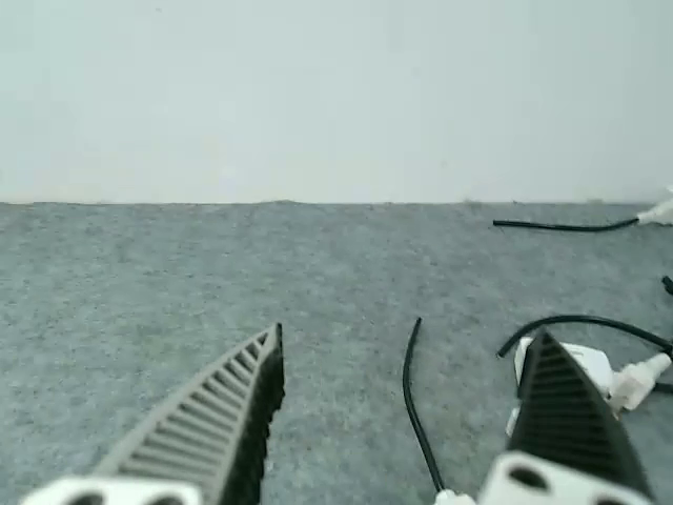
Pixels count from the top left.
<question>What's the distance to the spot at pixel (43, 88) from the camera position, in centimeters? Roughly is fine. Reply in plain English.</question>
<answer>The distance between the lens and the spot at pixel (43, 88) is 44 cm.</answer>
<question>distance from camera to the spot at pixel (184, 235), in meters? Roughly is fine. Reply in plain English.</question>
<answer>The spot at pixel (184, 235) sits 0.45 m from the camera.</answer>
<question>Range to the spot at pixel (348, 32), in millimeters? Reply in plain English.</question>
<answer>In this image, the depth of the spot at pixel (348, 32) is roughly 399 mm.</answer>
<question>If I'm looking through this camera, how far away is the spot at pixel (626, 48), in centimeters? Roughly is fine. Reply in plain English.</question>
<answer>The estimated depth of the spot at pixel (626, 48) from the camera is 40 cm.</answer>
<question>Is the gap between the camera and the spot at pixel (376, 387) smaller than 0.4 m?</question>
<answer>yes</answer>
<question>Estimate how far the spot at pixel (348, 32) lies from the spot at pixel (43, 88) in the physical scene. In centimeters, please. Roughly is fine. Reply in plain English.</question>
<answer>A string stretched from the spot at pixel (43, 88) to the spot at pixel (348, 32) would measure 28 cm.</answer>
